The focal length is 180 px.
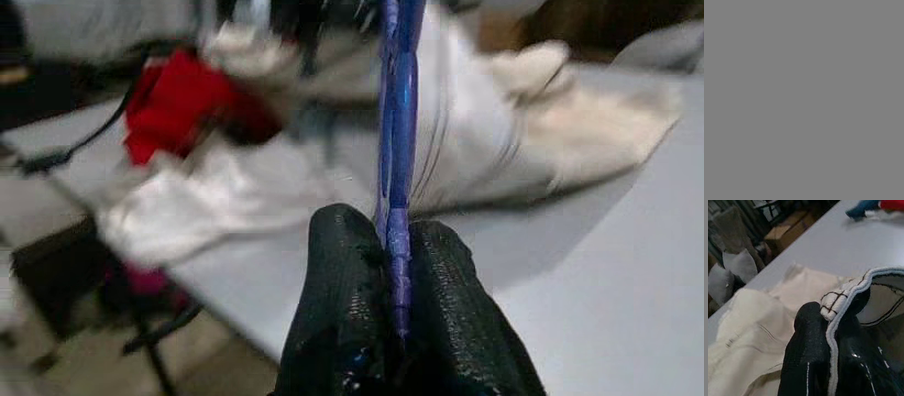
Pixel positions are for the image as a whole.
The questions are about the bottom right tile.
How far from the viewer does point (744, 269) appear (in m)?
1.10

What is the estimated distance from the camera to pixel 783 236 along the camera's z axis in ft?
3.91

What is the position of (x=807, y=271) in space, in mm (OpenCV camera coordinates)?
(3, -60, 417)

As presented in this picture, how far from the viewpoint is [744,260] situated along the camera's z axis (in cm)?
108.8

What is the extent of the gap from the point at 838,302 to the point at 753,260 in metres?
1.10

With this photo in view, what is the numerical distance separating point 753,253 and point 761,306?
90.0 centimetres

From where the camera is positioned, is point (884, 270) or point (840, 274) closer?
point (884, 270)

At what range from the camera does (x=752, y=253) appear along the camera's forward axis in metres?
1.13

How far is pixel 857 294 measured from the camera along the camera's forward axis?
6.4cm

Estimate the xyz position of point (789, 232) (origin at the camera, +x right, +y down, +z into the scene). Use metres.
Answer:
(-0.115, -0.444, 1.201)

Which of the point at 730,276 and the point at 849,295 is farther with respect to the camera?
the point at 730,276

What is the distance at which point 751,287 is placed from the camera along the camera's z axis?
533mm

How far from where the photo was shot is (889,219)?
1.377 feet

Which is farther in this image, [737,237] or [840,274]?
[737,237]

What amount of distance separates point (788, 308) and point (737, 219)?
0.92 metres

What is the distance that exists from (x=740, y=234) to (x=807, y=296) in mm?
950

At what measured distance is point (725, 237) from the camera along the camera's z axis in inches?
48.03
